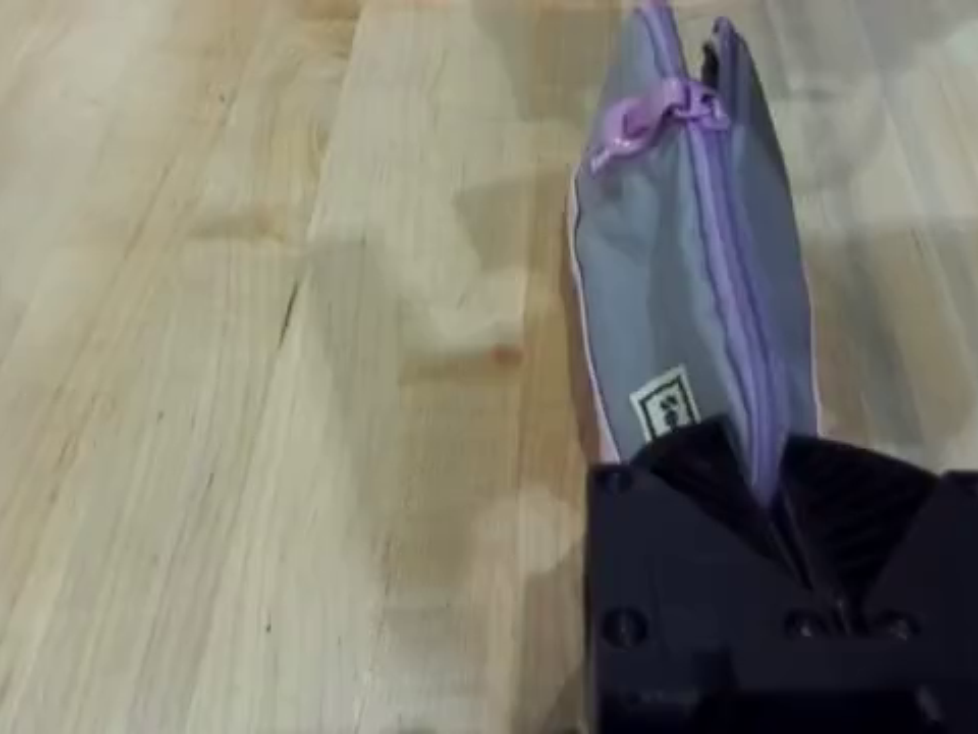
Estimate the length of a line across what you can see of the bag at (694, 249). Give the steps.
Real size ≈ 7.2 cm
Endpoints: (573, 266), (797, 235)
Size in the image = √((797 - 573)² + (266 - 235)²) = 226 px
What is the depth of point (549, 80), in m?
0.368
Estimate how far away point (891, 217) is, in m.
0.351
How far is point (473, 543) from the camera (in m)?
0.252
